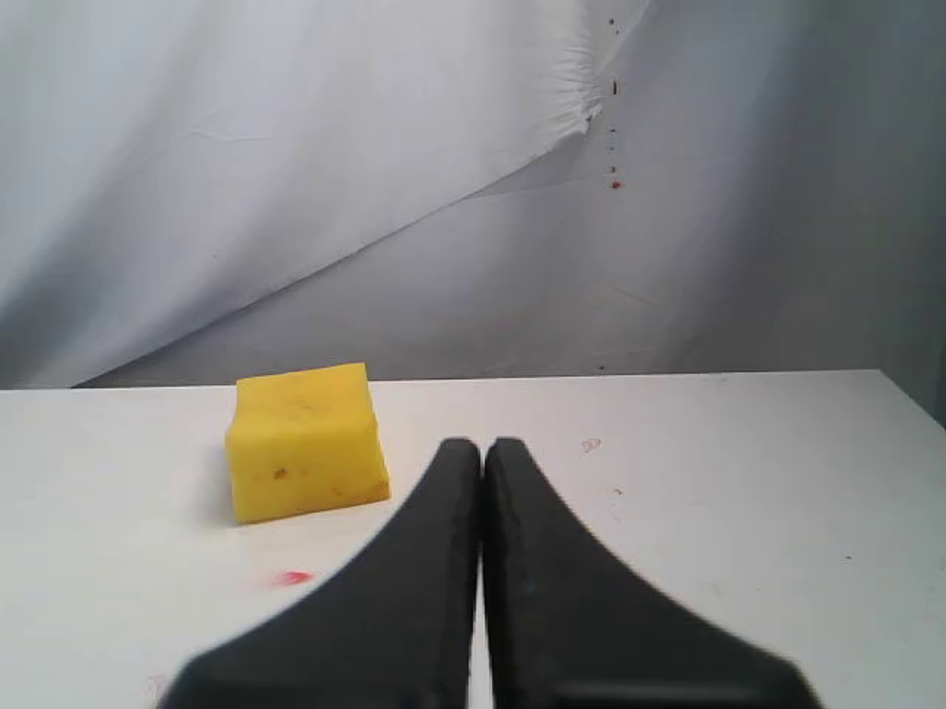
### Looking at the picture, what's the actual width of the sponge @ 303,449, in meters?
approx. 0.099m

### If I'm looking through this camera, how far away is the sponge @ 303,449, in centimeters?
approx. 50.3cm

